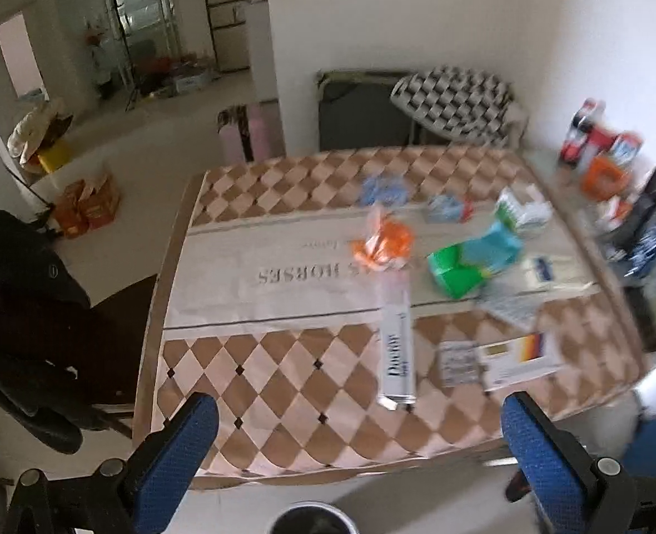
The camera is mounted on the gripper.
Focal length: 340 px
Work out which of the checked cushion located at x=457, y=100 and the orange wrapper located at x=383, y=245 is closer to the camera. The orange wrapper.
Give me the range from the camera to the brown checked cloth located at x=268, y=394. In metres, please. 0.458 metres.
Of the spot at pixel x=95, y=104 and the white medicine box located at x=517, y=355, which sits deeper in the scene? The spot at pixel x=95, y=104.
